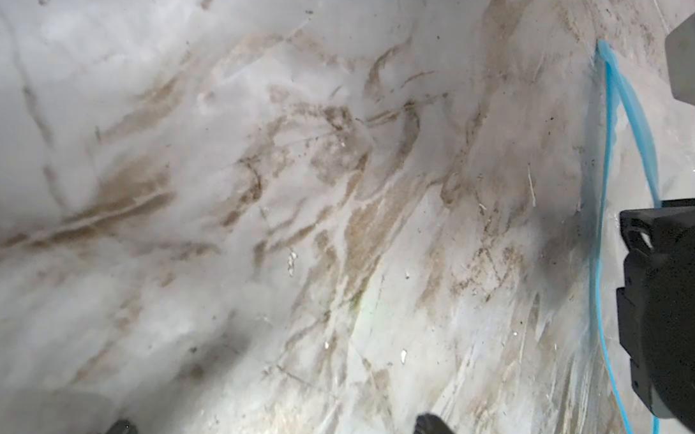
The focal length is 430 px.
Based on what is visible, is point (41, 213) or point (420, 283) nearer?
point (41, 213)

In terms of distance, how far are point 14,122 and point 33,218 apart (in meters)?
0.02

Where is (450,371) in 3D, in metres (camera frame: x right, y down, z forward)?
(0.038, 0.056, 0.178)

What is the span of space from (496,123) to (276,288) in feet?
0.43

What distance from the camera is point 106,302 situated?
0.09 metres

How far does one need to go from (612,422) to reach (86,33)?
1.071ft

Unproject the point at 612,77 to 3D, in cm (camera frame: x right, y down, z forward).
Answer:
(16.0, -8.1, 29.6)

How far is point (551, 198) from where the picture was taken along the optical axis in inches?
9.38

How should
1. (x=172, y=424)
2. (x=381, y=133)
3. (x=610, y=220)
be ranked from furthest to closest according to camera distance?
(x=610, y=220), (x=381, y=133), (x=172, y=424)

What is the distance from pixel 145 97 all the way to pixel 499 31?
0.17 m

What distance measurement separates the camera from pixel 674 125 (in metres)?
0.38

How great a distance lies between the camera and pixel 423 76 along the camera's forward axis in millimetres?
168

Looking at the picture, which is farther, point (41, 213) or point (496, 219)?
point (496, 219)

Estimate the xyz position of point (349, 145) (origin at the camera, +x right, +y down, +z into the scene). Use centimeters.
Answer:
(0.0, -2.2, 14.1)

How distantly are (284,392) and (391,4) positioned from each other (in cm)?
12.7

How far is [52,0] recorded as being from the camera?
81mm

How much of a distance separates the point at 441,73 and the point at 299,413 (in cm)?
12.7

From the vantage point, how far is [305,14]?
0.13m

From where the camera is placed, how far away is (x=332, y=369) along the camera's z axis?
0.14 m

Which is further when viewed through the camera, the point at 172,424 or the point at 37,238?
the point at 172,424

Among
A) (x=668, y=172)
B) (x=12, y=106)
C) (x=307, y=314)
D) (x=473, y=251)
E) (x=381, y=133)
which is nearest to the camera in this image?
(x=12, y=106)

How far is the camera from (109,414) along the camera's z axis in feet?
0.29

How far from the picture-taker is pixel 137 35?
0.306 ft
